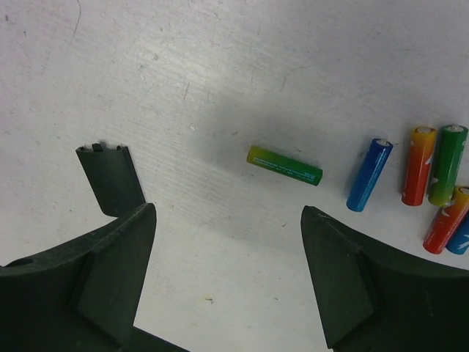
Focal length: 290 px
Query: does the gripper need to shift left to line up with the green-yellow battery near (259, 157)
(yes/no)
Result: No.
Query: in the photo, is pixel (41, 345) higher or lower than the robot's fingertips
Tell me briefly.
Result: In the photo, pixel (41, 345) appears lower than the robot's fingertips.
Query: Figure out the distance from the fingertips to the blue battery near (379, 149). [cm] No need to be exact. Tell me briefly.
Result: The gap from the gripper tips to the blue battery near (379, 149) is around 8 centimetres.
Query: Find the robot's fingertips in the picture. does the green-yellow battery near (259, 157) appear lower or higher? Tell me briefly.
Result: In the picture, the green-yellow battery near (259, 157) appears higher than the robot's fingertips.
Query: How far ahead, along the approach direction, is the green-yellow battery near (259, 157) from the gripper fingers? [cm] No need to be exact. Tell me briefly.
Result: The approach depth from the fingertips to the green-yellow battery near (259, 157) is about 3 centimetres.
